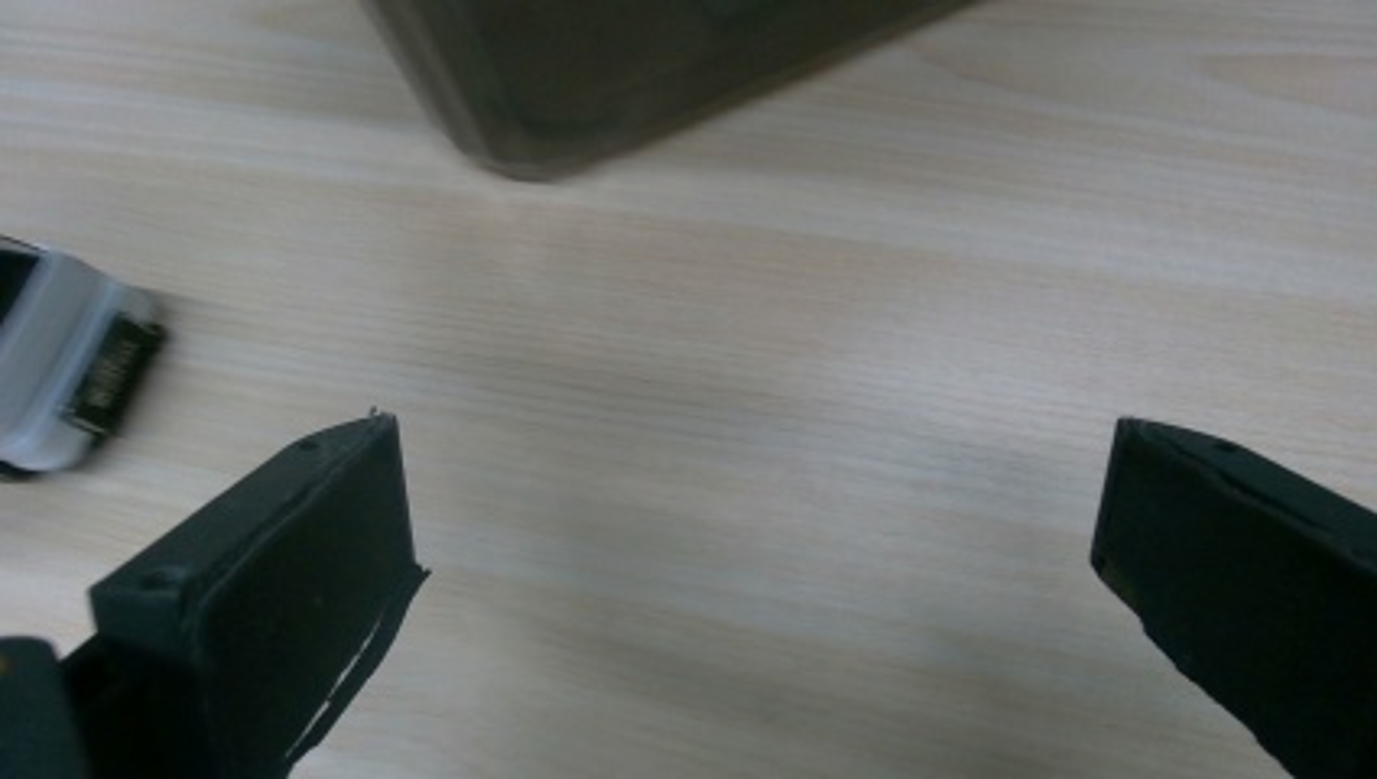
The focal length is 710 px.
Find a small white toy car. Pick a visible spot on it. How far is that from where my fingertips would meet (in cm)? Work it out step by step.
Where the fingertips would meet: at (743, 430), depth ≈ 11.2 cm
Small white toy car: at (79, 319), depth ≈ 13.5 cm
Forward = object depth − fingertip depth = 13.5 − 11.2 = 2.3 cm
Right of the fingertips ≈ -12.6 cm
Down from the fingertips ≈ -2.0 cm
Total distance = √(forward² + right² + down²) = √(2.3² + (-12.6)² + (-2.0)²) = 13.0 cm
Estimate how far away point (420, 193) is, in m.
0.165
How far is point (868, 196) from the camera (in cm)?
15.7
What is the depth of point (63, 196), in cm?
17.1
